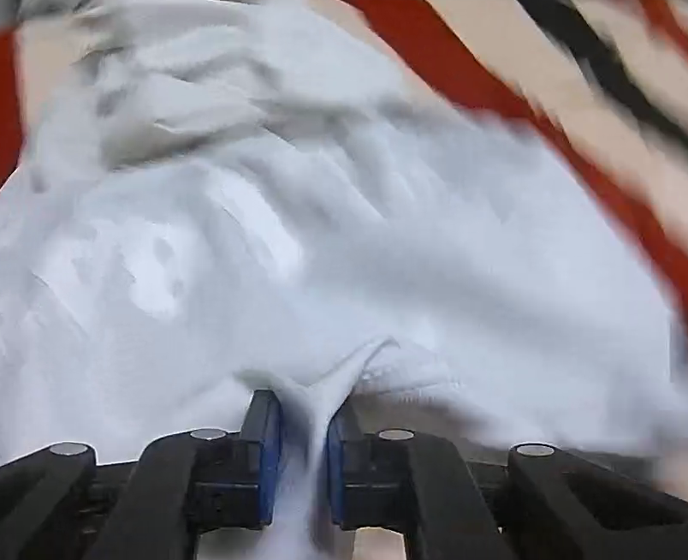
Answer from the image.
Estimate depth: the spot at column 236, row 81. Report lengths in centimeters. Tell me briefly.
Measured from the camera, the spot at column 236, row 81 is 33.6 centimetres away.
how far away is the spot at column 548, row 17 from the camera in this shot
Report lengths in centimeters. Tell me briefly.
The distance from the camera to the spot at column 548, row 17 is 62.7 centimetres.
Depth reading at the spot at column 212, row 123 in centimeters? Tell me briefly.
The distance from the camera to the spot at column 212, row 123 is 31.3 centimetres.
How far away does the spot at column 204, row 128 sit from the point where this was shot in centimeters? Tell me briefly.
The depth of the spot at column 204, row 128 is 31.2 centimetres.
